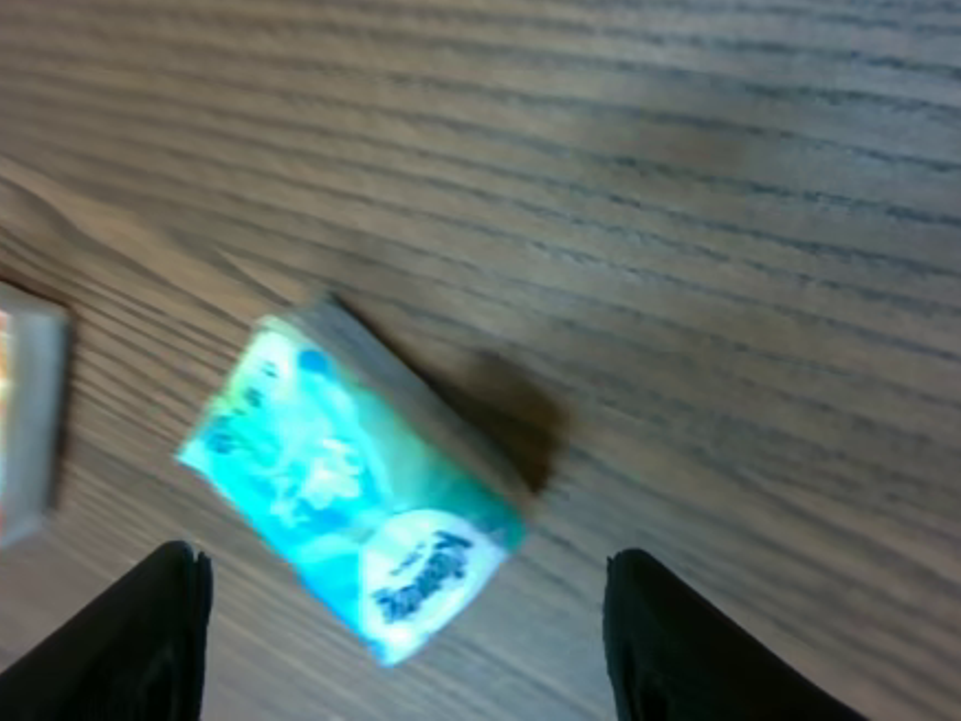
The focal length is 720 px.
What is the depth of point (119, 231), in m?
0.202
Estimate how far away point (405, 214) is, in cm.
17.1
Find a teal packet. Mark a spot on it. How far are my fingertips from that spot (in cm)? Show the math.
Where the fingertips would meet: at (421, 584), depth: about 9.5 cm
Teal packet: at (363, 478), depth: about 15.1 cm
Ahead = object depth - fingertip depth = 15.1 - 9.5 = 5.6 cm
Right of the fingertips: about -1.2 cm
Down from the fingertips: about -0.2 cm
Straight-line distance = sqrt(ahead^2 + right^2 + down^2) = sqrt(5.6^2 + (-1.2)^2 + (-0.2)^2) = 5.7 cm
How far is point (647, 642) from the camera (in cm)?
8.0
